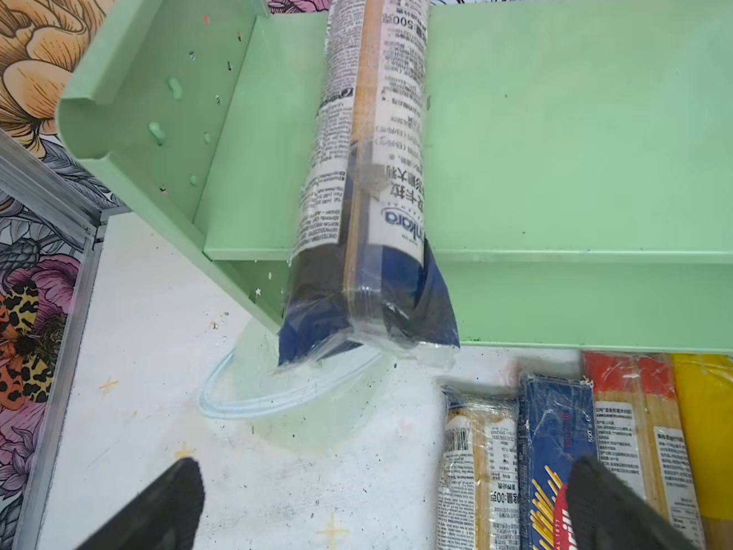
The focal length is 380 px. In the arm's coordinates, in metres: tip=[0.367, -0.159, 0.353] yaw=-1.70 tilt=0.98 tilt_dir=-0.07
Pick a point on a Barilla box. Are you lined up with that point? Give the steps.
Barilla box: pixel (554, 428)
Spot straight below the gripper: (411, 489)
Gap right in the image: about 0.143 m
Gap up in the image: about 0.048 m
Image right, in the arm's axes = (cos(yaw), sin(yaw)) = (cos(-1.70), sin(-1.70)) = (-0.129, -0.992)
Image up, in the arm's axes = (-sin(yaw), cos(yaw)) = (0.992, -0.129)
Move = gap right * image right + gap up * image up = 0.143 * (-0.129, -0.992) + 0.048 * (0.992, -0.129) = (0.029, -0.148) m
New position = tip + move = (0.367, -0.159) + (0.029, -0.148) = (0.396, -0.307) m
Distance to move = sqrt(0.029^2 + (-0.148)^2) = 0.151 m
Lined up (within 0.02 m)? 0.151 >= 0.02, so no
